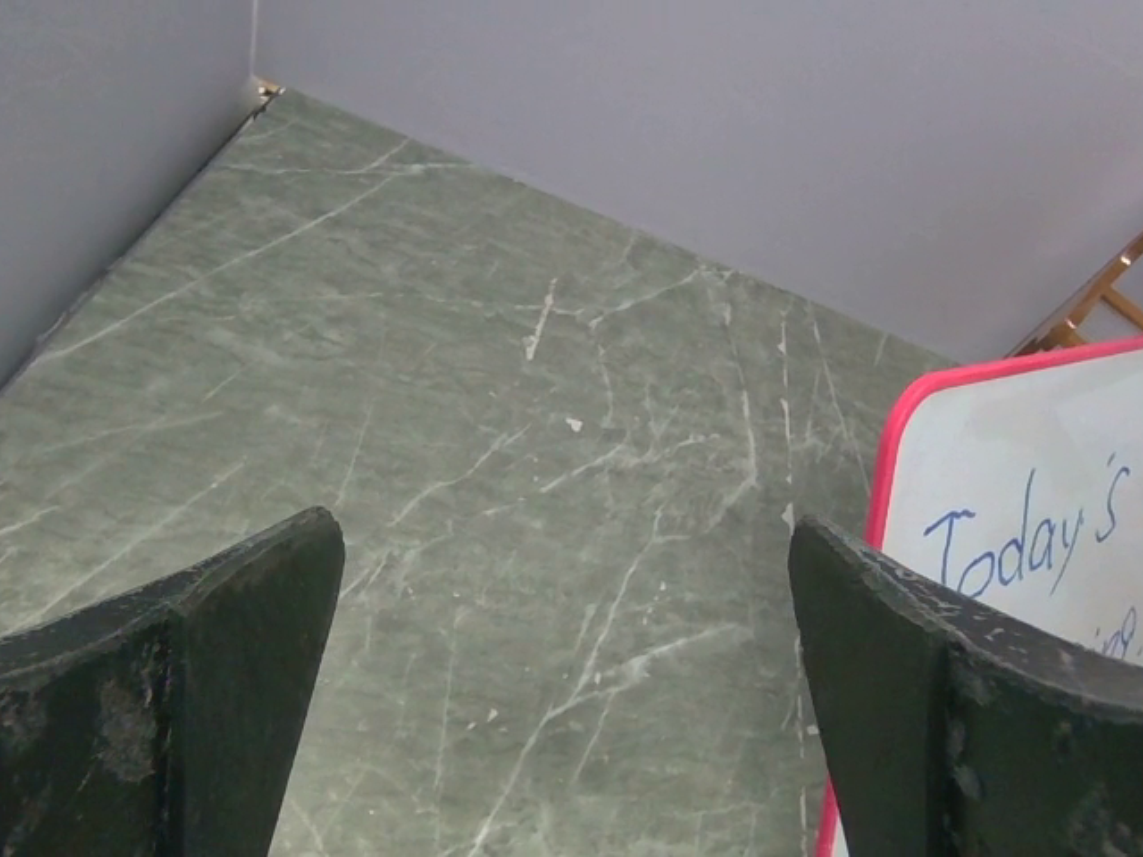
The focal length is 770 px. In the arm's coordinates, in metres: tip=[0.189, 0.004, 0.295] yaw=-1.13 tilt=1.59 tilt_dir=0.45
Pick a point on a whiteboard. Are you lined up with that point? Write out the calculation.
Whiteboard: at (1068, 456)
Where the gripper would land if it went straight down: (345, 846)
Offset right in the image ~ 0.269 m
Offset up in the image ~ 0.144 m
Image right, in the arm's axes = (cos(yaw), sin(yaw)) = (cos(-1.13), sin(-1.13)) = (0.427, -0.904)
Image up, in the arm's axes = (-sin(yaw), cos(yaw)) = (0.904, 0.427)
Move = offset right * image right + offset up * image up = 0.269 * (0.427, -0.904) + 0.144 * (0.904, 0.427) = (0.245, -0.182) m
Target = tip + move = (0.189, 0.004) + (0.245, -0.182) = (0.434, -0.178) m
Distance to move = sqrt(0.245**2 + (-0.182)**2) = 0.305 m
Lined up (within 0.02 m)? 0.305 >= 0.02, so no
